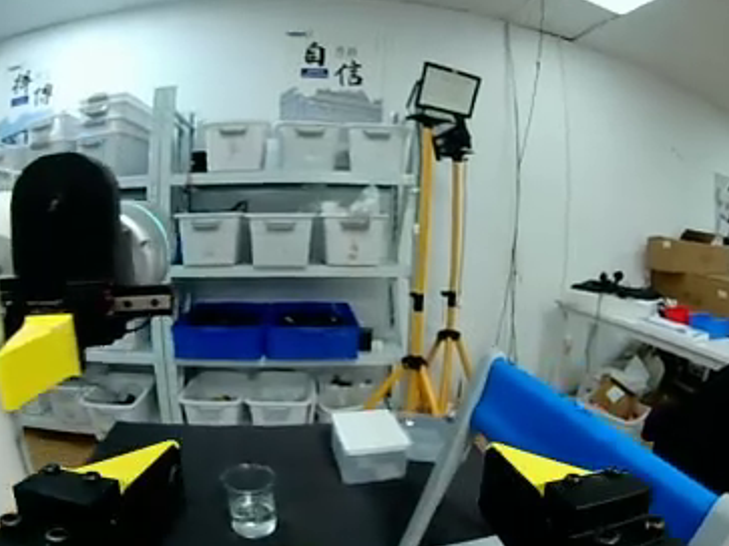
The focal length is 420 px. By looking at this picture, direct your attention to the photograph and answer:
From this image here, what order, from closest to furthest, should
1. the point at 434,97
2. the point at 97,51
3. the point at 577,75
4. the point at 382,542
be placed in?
the point at 382,542
the point at 434,97
the point at 97,51
the point at 577,75

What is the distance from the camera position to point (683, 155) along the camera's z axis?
285.4 cm

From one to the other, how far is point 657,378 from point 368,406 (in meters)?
2.098

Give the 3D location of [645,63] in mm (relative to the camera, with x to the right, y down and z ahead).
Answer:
(2328, -1753, 2598)

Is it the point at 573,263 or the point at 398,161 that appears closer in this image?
the point at 398,161

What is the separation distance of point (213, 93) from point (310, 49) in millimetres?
629

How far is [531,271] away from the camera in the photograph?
2.672 meters

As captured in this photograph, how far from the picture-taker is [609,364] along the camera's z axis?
9.178 ft

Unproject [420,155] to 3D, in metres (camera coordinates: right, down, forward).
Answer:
(0.255, -0.527, 1.840)

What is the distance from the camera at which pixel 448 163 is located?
8.072 ft

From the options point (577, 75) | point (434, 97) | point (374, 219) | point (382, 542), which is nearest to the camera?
point (382, 542)

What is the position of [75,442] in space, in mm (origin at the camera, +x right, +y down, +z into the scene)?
(-1556, 900, 1761)

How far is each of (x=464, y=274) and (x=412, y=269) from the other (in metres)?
0.792

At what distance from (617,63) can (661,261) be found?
160.5 centimetres

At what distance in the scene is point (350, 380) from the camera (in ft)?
7.741

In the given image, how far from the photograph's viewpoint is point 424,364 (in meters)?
1.864

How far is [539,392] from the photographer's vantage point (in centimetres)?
30.4

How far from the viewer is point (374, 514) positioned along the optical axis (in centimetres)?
51.3

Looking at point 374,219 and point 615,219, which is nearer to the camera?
point 374,219

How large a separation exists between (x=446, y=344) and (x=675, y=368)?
1942mm

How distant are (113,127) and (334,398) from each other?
5.607 feet

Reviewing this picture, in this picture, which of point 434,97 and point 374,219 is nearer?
point 434,97

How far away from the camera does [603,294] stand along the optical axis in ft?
6.777
